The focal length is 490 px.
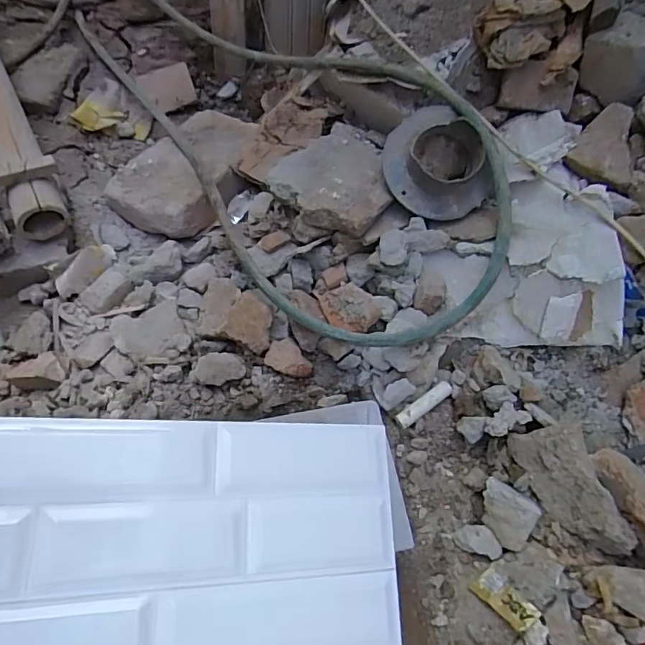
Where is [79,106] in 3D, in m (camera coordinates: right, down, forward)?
(-0.527, -0.469, 1.069)

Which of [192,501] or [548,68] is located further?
[548,68]

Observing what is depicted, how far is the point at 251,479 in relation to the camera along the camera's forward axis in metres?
0.496

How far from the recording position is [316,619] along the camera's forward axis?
1.548 ft

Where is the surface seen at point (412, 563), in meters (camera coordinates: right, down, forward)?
(0.123, 0.329, 0.676)

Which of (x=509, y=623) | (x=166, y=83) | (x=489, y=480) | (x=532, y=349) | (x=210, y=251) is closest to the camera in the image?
(x=509, y=623)

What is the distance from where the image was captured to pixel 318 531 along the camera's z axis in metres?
0.501

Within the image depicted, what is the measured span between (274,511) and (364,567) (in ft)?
0.359

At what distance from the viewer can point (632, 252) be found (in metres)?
0.666

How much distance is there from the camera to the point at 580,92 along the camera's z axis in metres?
0.780

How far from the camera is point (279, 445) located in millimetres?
517

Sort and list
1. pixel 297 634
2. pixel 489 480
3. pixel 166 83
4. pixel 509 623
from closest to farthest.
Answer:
pixel 297 634 → pixel 509 623 → pixel 489 480 → pixel 166 83

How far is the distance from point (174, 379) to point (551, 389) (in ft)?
1.835

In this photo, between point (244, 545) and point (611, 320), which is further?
point (611, 320)

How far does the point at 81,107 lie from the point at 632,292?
110.6 cm

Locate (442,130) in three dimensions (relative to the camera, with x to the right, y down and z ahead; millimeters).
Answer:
(182, -291, 748)

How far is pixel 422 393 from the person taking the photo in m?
0.709

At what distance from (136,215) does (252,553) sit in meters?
0.635

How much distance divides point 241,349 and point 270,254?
16.1cm

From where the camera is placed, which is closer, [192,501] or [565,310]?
[192,501]

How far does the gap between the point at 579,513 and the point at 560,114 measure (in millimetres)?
593

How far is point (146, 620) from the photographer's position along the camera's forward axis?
42.8 cm

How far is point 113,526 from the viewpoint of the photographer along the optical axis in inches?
17.47
